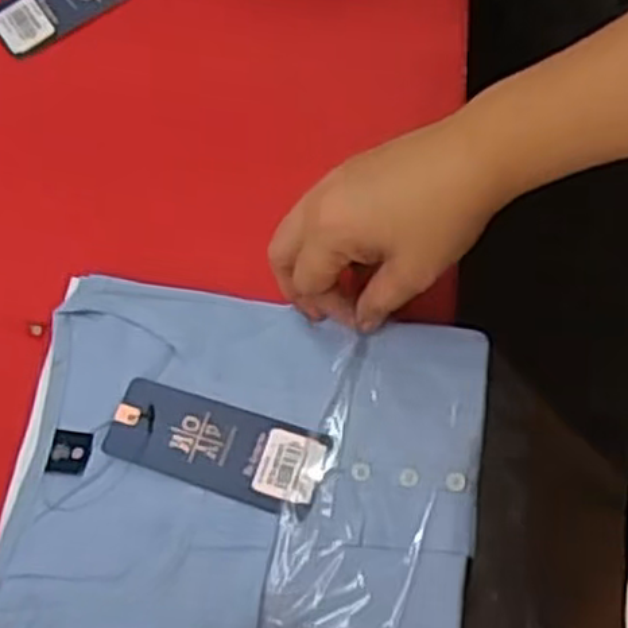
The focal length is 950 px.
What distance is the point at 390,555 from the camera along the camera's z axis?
0.505m

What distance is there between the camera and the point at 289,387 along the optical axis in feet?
1.778

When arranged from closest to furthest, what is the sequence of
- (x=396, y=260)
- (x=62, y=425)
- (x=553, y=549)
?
(x=396, y=260)
(x=62, y=425)
(x=553, y=549)

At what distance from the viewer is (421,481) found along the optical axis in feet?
1.697

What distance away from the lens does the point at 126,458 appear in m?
0.528

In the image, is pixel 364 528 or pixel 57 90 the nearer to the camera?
pixel 364 528

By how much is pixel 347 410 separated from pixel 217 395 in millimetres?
74

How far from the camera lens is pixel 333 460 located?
520mm

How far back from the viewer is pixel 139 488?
0.523m

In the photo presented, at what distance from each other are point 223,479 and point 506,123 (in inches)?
9.47

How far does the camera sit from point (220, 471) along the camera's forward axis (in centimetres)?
52.2

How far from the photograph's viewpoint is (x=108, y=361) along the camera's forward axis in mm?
558

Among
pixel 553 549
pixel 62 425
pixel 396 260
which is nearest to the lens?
pixel 396 260

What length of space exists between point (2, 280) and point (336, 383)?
0.224 meters

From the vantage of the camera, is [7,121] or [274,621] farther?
[7,121]

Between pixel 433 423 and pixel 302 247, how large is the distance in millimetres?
123

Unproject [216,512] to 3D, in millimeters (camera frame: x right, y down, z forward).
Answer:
(-52, 107, 517)

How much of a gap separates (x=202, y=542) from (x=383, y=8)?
37.4 centimetres

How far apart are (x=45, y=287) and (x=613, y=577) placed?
43.1 centimetres

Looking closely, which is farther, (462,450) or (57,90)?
(57,90)

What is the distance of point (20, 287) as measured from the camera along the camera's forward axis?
1.964 feet

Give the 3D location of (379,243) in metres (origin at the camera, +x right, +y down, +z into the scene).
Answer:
(0.034, -0.037, 0.488)

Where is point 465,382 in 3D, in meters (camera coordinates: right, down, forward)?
(0.088, 0.039, 0.546)
